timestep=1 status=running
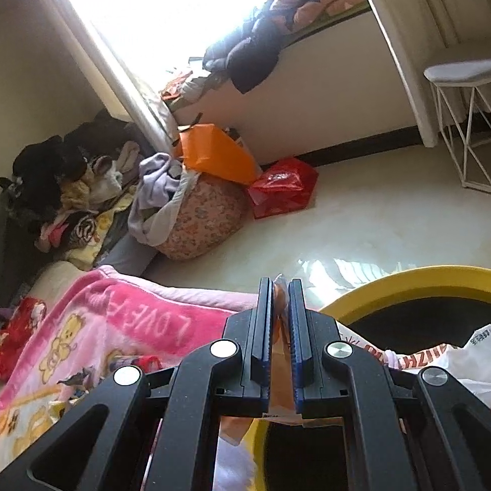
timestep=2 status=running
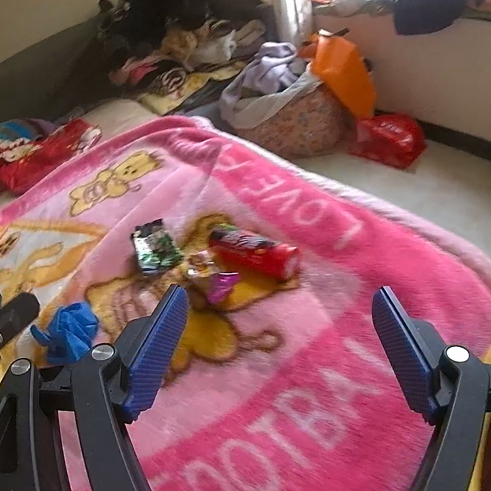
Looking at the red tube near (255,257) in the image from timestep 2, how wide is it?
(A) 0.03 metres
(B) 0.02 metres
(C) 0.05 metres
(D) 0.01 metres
(A) 0.03 metres
